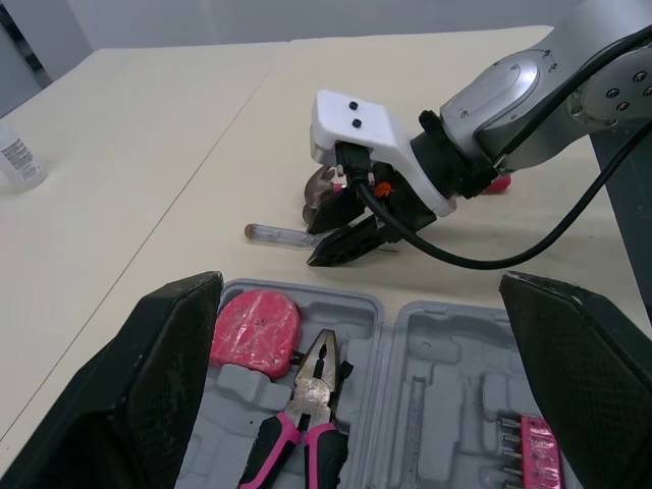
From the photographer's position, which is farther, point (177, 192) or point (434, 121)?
point (177, 192)

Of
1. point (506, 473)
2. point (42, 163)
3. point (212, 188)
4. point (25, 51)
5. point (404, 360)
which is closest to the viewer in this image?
point (506, 473)

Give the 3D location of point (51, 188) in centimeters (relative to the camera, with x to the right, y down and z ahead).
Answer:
(-31.2, -6.3, 44.7)

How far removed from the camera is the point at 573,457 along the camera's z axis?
2.89 inches

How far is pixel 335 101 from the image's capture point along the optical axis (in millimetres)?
228

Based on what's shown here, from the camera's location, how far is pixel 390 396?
0.220 metres

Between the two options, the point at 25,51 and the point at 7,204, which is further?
the point at 25,51

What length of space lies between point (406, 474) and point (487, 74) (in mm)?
222

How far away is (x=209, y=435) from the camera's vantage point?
8.96 inches

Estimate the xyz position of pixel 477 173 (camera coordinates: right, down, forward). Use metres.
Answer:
(0.089, -0.042, 0.238)

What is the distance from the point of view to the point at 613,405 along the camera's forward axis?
6.3 centimetres

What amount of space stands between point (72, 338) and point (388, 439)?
247 mm

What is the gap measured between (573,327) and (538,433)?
0.162m

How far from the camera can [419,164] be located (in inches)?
9.59

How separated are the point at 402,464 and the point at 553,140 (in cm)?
19.5

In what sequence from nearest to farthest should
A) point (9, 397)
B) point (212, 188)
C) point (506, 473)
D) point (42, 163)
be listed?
point (506, 473) → point (9, 397) → point (212, 188) → point (42, 163)

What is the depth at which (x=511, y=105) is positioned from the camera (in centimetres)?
21.3

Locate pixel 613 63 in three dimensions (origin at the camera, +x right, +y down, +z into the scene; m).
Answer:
(0.134, -0.085, 0.185)

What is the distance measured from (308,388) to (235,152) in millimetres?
301

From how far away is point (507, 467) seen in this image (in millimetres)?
196

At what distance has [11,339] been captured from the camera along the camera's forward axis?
309 mm

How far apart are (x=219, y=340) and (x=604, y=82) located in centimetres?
25.7

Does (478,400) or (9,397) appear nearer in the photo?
(478,400)
